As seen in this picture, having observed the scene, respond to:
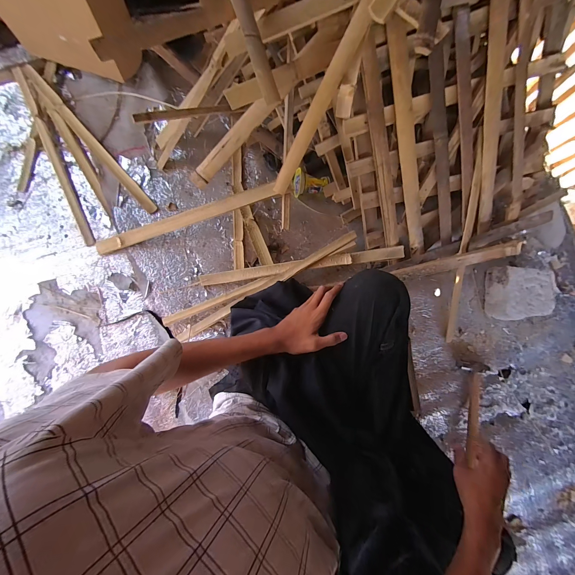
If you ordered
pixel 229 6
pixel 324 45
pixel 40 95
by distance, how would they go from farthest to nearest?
pixel 40 95, pixel 324 45, pixel 229 6

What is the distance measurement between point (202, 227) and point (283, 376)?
1.467 ft

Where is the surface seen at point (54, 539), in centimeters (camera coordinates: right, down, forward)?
(-10.7, 11.5, 11.8)

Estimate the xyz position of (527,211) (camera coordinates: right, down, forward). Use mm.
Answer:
(640, -202, 683)

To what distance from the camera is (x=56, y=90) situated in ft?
2.240

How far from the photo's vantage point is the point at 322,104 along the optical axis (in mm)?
473

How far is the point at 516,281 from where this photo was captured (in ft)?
2.025

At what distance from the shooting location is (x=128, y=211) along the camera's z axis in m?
0.673

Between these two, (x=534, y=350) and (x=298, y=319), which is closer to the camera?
(x=298, y=319)

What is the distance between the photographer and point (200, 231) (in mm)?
687

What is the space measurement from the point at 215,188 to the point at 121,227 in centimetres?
26.3

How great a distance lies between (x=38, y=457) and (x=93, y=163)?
785 mm

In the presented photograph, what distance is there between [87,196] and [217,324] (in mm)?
485

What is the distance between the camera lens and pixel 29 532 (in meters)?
0.114

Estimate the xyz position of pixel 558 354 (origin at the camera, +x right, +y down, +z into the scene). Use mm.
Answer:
(723, 178, 684)

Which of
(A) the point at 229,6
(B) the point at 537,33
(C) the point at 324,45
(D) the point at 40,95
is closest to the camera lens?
(A) the point at 229,6

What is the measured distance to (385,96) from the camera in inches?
21.54

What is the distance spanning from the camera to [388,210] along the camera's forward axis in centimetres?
60.0

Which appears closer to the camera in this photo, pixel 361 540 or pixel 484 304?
pixel 361 540

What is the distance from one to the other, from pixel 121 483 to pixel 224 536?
0.076 metres

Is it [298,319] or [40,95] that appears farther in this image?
[40,95]

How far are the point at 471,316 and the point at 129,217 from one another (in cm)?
94.2

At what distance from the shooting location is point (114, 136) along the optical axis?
68.6 cm
